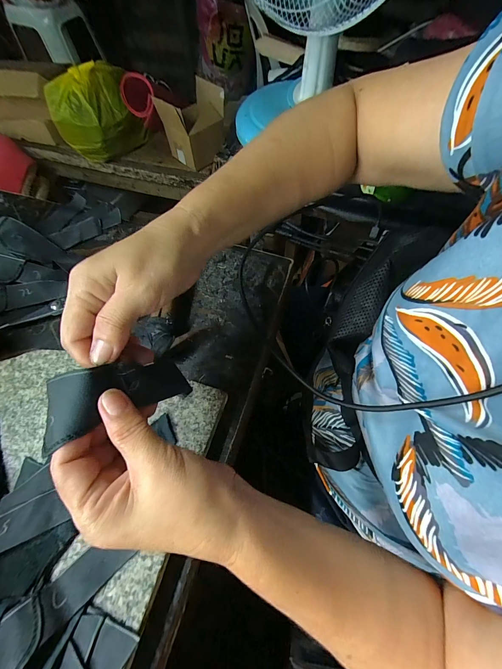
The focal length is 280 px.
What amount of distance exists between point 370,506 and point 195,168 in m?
0.97

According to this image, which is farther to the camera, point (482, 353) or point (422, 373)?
point (422, 373)

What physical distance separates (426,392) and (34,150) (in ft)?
4.68

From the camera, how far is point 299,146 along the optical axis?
23.7 centimetres

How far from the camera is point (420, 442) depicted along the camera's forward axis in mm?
213

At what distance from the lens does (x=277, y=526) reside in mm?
185

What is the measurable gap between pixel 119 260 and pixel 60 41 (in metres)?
2.23

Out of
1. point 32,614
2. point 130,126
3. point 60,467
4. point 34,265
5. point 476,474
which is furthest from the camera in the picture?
point 130,126

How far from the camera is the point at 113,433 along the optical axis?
164 millimetres

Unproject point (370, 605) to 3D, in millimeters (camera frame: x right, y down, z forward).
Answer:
(80, 183, 191)

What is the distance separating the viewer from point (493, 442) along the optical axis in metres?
0.17

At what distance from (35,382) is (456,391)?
1.287 feet

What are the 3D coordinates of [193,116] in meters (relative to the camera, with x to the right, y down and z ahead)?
(-0.167, -0.632, 0.819)

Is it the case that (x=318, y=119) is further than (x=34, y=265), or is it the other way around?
(x=34, y=265)

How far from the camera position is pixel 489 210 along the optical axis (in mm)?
197

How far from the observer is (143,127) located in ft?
2.88

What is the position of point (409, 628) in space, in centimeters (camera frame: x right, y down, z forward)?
(10.7, 19.8, 19.0)

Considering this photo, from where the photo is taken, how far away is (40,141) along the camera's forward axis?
105.8 cm

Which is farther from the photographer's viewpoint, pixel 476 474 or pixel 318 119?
pixel 318 119

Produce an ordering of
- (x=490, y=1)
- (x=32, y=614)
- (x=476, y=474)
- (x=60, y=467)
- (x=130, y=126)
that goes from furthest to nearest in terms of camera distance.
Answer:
1. (x=130, y=126)
2. (x=490, y=1)
3. (x=32, y=614)
4. (x=476, y=474)
5. (x=60, y=467)

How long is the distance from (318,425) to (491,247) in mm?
276

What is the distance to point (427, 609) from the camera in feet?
0.66

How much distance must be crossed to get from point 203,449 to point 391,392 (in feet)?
0.59
